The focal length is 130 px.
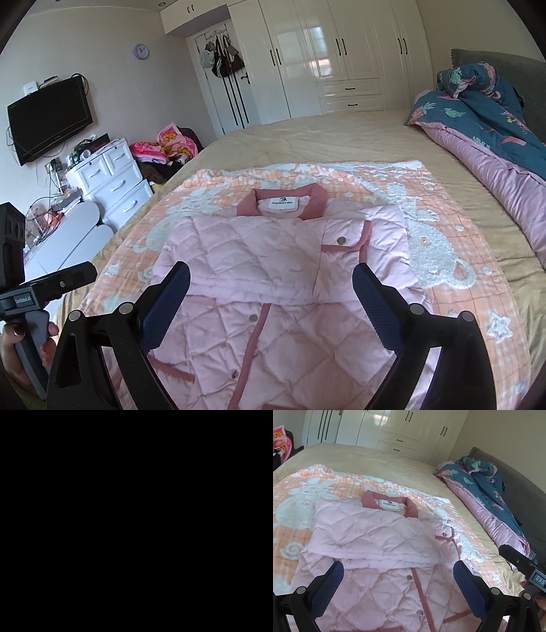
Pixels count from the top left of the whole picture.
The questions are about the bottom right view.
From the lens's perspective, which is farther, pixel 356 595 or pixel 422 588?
pixel 422 588

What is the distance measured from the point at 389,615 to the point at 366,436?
2.65 meters

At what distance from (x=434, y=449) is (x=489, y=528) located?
2.38 meters

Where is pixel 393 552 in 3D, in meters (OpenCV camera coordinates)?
(-0.037, 0.076, 0.314)

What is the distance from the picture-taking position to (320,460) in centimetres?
71.4

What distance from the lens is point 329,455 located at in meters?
0.85

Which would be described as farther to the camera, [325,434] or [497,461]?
[325,434]

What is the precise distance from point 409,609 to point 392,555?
134 millimetres

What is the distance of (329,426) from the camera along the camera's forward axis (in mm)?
1985

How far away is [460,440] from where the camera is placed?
2.43 m

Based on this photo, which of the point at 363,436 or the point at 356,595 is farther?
the point at 363,436

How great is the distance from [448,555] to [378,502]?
33.0 cm

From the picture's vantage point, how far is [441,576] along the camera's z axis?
1.187 feet

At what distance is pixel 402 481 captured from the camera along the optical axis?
872mm

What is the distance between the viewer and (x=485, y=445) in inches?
72.23

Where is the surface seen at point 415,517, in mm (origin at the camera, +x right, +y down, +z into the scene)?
(22, -15, 528)

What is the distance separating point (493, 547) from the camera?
691mm
